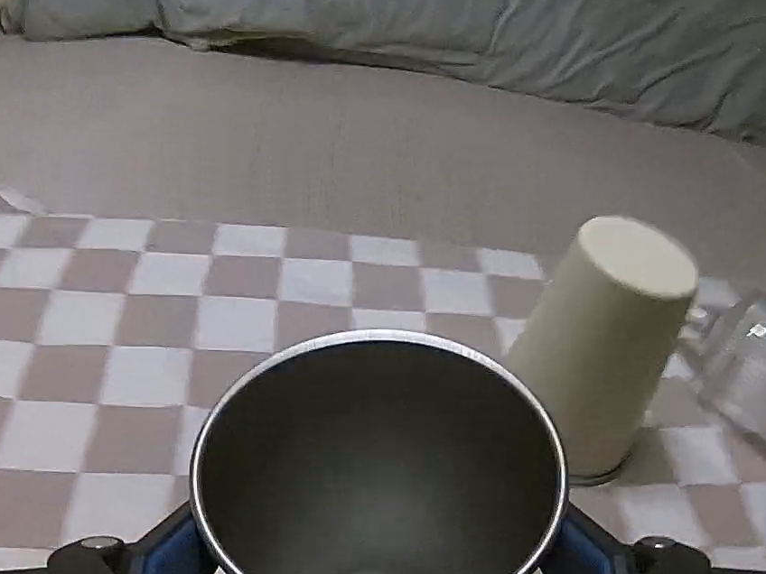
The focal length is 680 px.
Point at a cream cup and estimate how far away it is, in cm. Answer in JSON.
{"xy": [606, 353], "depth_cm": 26.5}
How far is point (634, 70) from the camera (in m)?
0.91
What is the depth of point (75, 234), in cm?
36.6
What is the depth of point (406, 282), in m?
0.39
